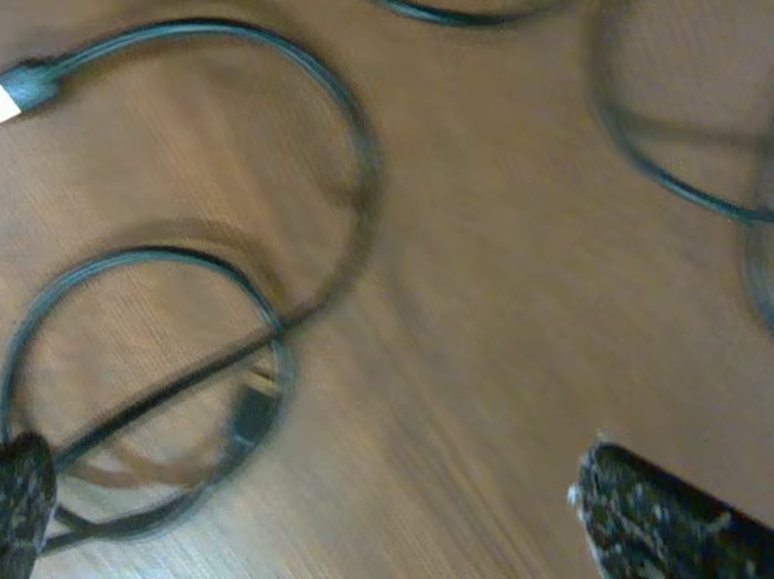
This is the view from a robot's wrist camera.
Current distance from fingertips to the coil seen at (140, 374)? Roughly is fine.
0.15 metres.
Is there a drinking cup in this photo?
No, there is no drinking cup in view.
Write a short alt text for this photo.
Dark cables lie looped on a wood-grain surface, with two dark gripper tips at the lower edges.
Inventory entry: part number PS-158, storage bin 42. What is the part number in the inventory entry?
PS-158
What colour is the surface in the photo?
Brown
